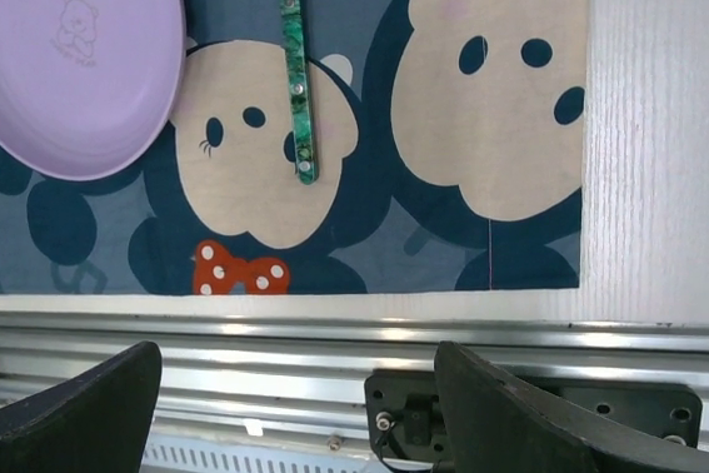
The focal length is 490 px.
How far from the tips of my gripper is the rail? A rough figure will do. Write numbers in words.
=> Nine inches.
How far does the arm still need to advance before the fingertips are even with the plate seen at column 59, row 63? A rough figure will do. Write numbers in words.
=> Ten inches.
How much do the fingers need to go left or right to get in line with the plate? A rough figure will do. Write numbers in words.
=> Left seven inches.
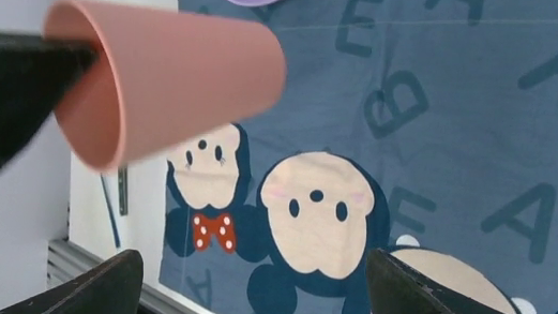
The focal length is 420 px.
How far from the tips of my gripper is the placemat seen at column 435, row 130? A rough figure will do. Write numbers in words.
=> Eleven inches.
How far does the arm still need to advance before the fingertips are even with the cup seen at column 172, row 81? A rough figure will do. Write numbers in words.
=> Four inches.
